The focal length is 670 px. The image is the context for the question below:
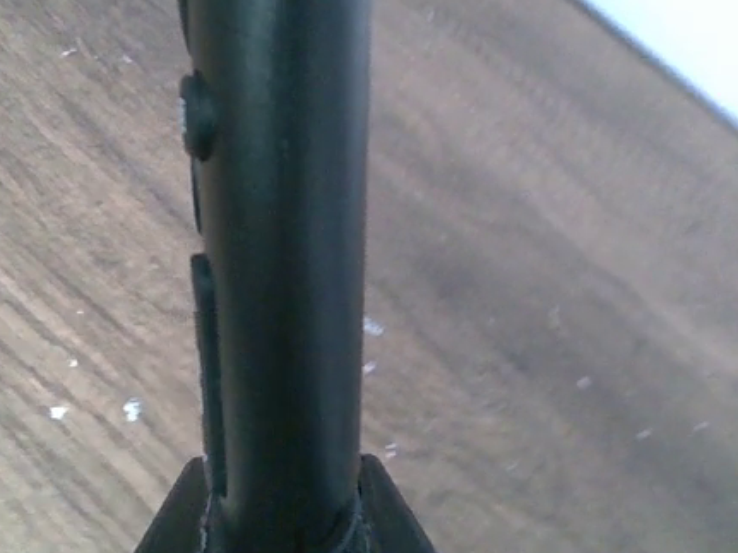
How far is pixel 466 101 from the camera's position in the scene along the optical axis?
0.35m

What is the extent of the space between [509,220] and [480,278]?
0.130 feet

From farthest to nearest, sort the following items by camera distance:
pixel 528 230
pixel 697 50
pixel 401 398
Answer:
pixel 697 50 > pixel 528 230 > pixel 401 398

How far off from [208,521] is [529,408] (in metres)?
0.23

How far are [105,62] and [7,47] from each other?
0.130ft

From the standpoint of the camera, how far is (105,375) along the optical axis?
222 mm

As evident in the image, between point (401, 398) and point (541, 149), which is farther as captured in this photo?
point (541, 149)

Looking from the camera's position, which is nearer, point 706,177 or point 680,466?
point 680,466

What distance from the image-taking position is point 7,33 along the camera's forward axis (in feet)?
0.87

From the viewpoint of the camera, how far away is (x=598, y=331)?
31.3cm

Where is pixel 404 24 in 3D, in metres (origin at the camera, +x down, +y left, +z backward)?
(-0.136, -0.019, -0.360)

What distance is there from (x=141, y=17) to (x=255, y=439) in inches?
11.24

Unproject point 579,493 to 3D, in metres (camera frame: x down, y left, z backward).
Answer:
(0.085, -0.082, -0.272)

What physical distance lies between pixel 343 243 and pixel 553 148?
0.32m

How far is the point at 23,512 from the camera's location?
7.69 inches

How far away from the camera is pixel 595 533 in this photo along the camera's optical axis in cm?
26.7

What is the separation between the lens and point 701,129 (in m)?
0.42

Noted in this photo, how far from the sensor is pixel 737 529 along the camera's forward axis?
11.51 inches

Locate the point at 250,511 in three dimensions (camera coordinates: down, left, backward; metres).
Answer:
(0.023, 0.012, -0.065)

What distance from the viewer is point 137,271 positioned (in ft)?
0.80

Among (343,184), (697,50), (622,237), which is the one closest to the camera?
(343,184)

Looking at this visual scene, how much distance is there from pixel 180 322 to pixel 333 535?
0.18 meters

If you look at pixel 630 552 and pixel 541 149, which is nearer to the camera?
pixel 630 552
